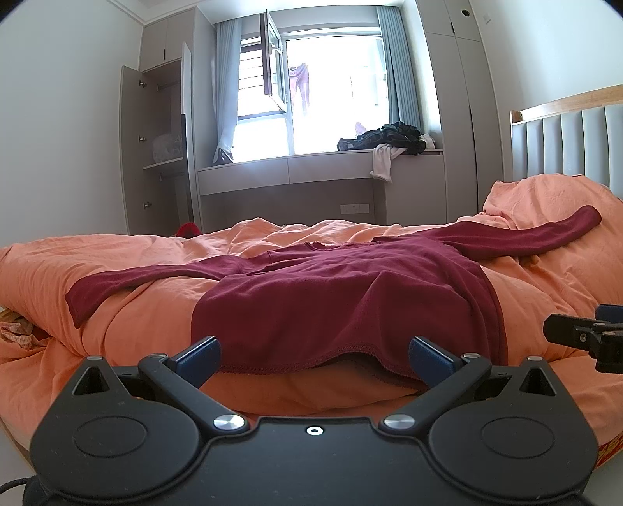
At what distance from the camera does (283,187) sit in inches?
95.74

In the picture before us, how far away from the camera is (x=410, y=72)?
80.51 inches

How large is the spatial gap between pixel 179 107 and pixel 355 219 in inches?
77.38

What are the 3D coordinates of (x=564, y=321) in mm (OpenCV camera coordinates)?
(269, 58, 229)

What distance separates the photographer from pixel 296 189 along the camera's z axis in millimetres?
2437

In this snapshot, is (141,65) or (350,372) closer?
(350,372)

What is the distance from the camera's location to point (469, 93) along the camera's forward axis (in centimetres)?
169.9

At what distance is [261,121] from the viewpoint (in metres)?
2.459

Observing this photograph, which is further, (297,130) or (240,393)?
(297,130)

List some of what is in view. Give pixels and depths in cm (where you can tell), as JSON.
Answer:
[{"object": "grey padded headboard", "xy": [564, 141]}, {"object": "orange duvet", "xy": [137, 311], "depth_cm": 34.2}, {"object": "open wardrobe", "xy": [155, 148], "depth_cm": 200.0}, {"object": "dark red long-sleeved shirt", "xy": [331, 295], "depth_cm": 32.0}]

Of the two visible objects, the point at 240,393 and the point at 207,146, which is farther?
the point at 207,146

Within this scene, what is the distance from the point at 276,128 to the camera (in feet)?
8.126

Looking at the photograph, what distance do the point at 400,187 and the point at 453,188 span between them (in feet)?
1.369

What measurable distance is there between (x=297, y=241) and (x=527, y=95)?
187.2cm

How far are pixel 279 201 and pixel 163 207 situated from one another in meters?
1.039

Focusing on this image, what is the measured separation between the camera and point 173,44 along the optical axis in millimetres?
1630

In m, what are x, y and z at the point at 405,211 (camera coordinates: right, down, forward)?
(0.625, -0.400, 1.972)

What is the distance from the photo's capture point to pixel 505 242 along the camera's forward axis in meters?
0.515
